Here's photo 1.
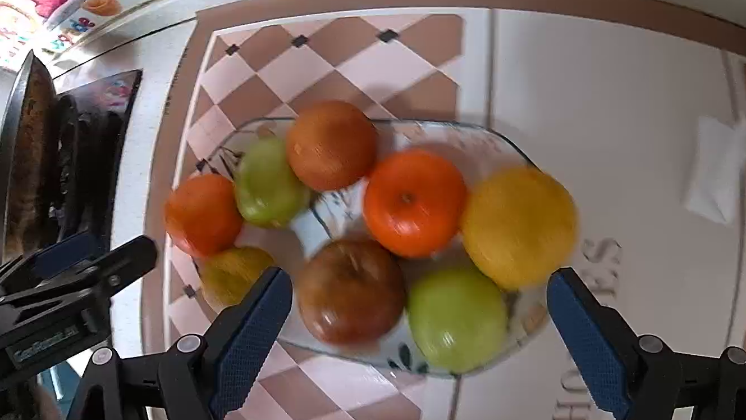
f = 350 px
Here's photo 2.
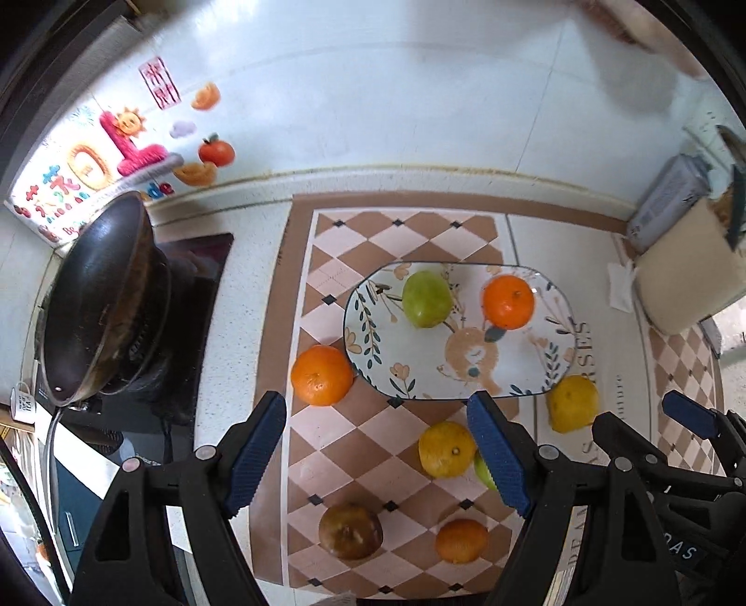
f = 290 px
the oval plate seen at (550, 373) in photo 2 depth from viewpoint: 280 millimetres.
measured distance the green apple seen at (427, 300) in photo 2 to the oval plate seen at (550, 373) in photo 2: 170 millimetres.
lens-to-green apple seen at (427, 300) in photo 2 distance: 282 millimetres.
